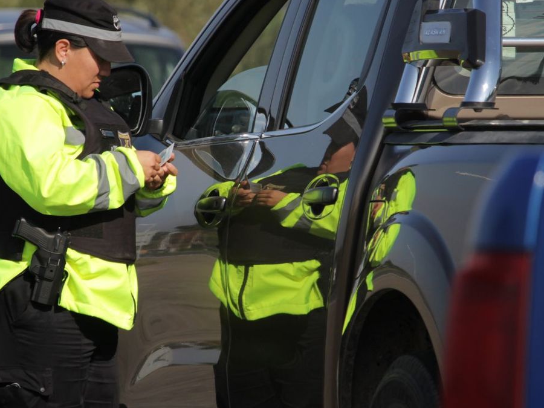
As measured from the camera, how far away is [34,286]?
27.9 feet

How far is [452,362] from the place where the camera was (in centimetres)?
453

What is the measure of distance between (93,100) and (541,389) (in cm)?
495

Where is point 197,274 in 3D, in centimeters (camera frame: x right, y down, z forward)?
(-23, 22, 934)

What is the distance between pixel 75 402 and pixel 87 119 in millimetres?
834

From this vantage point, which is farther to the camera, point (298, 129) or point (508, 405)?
point (298, 129)

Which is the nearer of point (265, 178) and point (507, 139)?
point (507, 139)

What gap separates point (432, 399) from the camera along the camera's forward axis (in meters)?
6.57

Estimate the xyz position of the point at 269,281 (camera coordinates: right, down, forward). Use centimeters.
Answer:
(-1, 22, 850)

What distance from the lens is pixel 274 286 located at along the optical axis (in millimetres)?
8455

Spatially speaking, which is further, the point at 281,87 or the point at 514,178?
the point at 281,87

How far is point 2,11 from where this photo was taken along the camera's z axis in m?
20.7

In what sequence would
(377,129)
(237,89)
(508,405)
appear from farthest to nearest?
1. (237,89)
2. (377,129)
3. (508,405)

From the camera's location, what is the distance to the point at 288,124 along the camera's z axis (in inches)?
355

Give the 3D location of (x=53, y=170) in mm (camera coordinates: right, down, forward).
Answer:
(-605, -92, 8176)

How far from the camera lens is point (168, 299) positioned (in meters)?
9.75

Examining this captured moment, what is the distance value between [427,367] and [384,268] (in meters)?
0.38

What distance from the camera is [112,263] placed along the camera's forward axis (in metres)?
8.68

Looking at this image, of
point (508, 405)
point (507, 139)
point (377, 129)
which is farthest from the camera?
point (377, 129)

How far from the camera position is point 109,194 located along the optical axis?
8.44 meters

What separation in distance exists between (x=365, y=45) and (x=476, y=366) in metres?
4.18

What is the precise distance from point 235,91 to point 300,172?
5.43ft

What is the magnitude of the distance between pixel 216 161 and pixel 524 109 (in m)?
1.81
